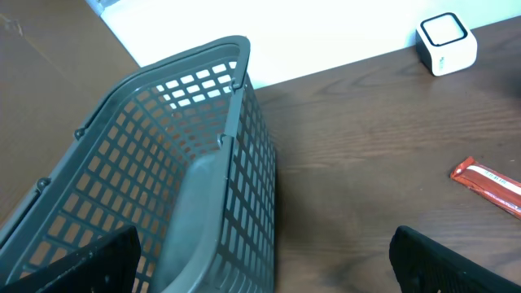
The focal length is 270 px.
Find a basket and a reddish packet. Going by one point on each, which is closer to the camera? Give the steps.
Basket: at (164, 170), depth ≈ 59.9 cm
Reddish packet: at (491, 184), depth ≈ 38.8 cm
Compare the depths: 38.8 < 59.9
Closer: reddish packet
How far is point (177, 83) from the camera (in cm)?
52.4
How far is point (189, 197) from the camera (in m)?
0.614
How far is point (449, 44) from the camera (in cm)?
55.2
